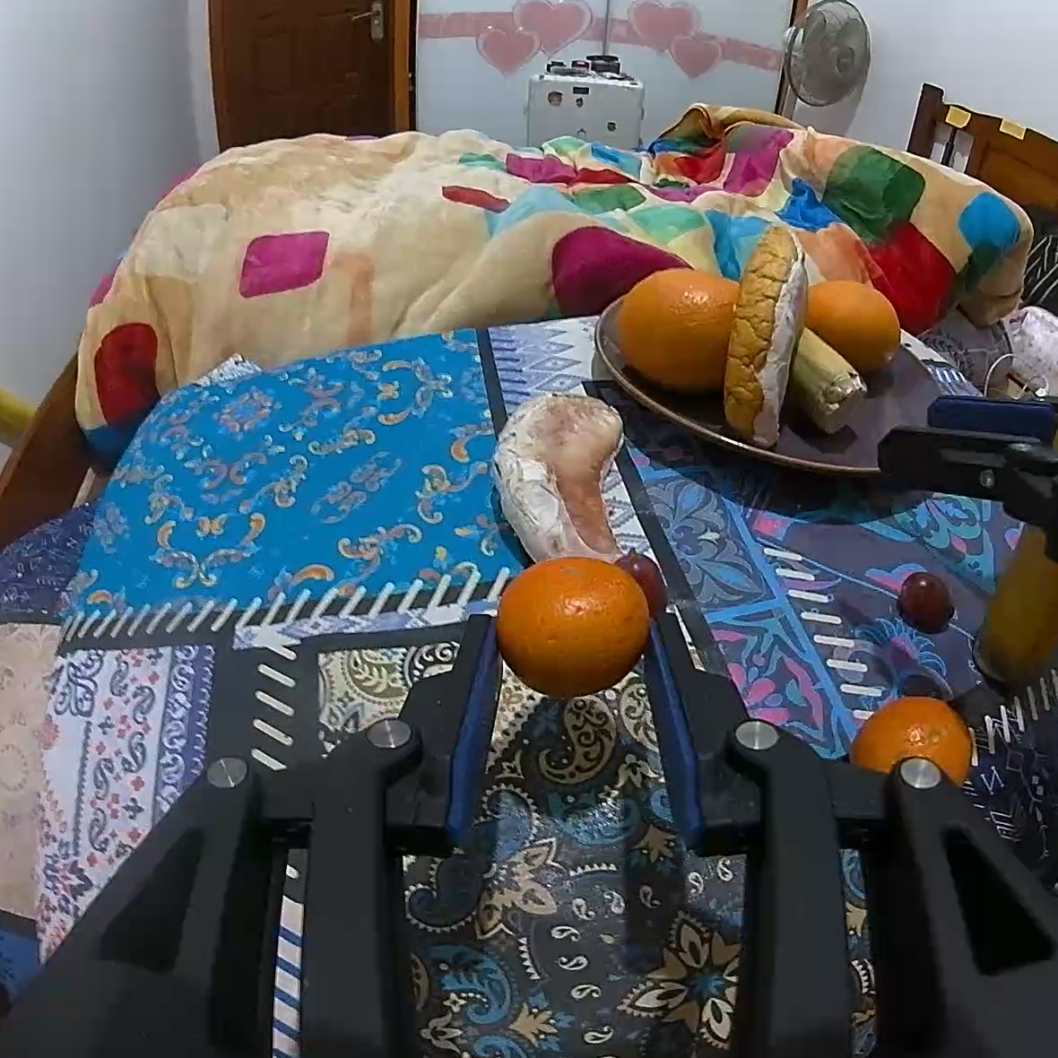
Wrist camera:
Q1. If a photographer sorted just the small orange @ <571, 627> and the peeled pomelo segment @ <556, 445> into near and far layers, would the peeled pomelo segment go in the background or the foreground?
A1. the background

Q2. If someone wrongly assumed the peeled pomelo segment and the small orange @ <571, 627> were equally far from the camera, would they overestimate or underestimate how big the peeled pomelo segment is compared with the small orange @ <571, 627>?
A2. underestimate

